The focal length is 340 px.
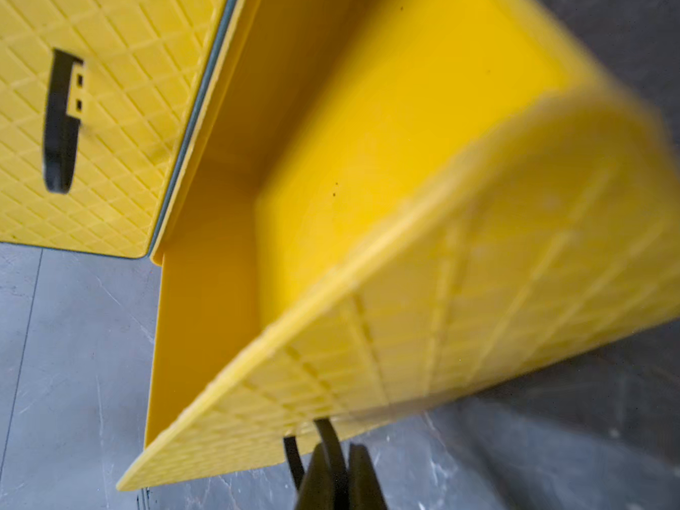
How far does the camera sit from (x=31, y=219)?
15.2 cm

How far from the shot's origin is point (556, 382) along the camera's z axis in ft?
0.27

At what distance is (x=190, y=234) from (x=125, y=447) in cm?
52.6

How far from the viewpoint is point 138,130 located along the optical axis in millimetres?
124

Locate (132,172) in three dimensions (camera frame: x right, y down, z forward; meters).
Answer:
(-0.083, -0.031, 0.139)

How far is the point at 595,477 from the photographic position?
0.07 m

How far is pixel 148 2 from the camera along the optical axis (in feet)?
0.31

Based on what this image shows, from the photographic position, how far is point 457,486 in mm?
99

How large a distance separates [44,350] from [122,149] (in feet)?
1.70

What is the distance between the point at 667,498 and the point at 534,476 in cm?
2.5

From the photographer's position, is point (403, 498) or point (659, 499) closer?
point (659, 499)

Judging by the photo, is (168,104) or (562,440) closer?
(562,440)

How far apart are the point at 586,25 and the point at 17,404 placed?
686 millimetres

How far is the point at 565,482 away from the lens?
0.08 metres

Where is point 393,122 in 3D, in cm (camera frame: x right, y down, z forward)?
(1.9, -4.5, 12.4)

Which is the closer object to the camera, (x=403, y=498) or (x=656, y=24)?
(x=656, y=24)

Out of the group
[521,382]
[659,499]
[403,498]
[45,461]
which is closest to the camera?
[659,499]

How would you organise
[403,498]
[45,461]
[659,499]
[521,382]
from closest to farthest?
[659,499] < [521,382] < [403,498] < [45,461]

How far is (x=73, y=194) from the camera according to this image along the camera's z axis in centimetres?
14.4

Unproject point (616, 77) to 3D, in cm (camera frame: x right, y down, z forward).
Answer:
(6.7, -4.0, 8.3)

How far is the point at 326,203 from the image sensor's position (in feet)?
0.51

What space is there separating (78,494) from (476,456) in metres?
0.66

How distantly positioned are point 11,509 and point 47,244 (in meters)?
0.55
